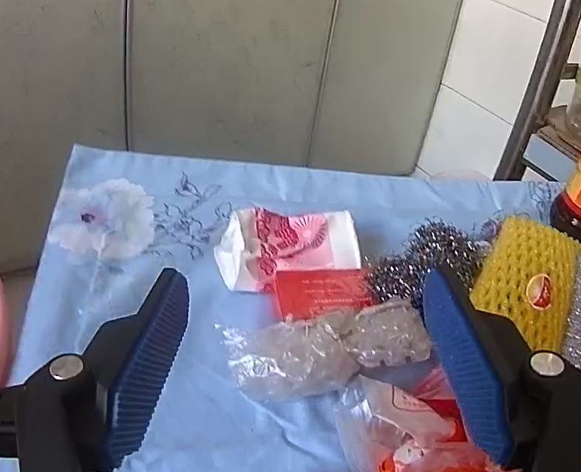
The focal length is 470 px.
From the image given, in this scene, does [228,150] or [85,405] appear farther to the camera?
[228,150]

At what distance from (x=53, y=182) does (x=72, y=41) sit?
0.830ft

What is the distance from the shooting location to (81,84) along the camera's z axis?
2.152 ft

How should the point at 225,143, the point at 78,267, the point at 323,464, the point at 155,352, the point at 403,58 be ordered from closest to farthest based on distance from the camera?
the point at 155,352 < the point at 323,464 < the point at 78,267 < the point at 225,143 < the point at 403,58

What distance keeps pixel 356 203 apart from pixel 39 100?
0.544 meters

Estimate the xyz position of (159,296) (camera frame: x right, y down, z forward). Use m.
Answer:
(-0.030, 0.015, 0.106)

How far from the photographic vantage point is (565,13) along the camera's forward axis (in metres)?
0.423

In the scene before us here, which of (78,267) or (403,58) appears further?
(403,58)

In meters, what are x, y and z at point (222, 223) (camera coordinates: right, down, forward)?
(-0.050, -0.009, 0.344)

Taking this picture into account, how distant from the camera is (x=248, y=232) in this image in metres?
0.291

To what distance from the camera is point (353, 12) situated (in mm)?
828

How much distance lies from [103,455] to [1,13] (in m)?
0.682

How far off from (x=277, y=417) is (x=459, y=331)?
0.545 feet

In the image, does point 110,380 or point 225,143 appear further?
point 225,143

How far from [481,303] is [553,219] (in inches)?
9.91

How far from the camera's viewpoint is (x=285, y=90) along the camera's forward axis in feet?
2.855

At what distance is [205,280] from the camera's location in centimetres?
30.2

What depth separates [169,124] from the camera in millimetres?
790

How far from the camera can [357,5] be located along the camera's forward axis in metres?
0.826

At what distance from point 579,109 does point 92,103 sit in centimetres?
72.0

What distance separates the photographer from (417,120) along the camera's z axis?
1.140 metres

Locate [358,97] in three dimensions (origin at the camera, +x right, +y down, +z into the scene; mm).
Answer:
(149, -302, 979)

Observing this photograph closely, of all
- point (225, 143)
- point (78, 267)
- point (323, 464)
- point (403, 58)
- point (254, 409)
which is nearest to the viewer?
point (323, 464)
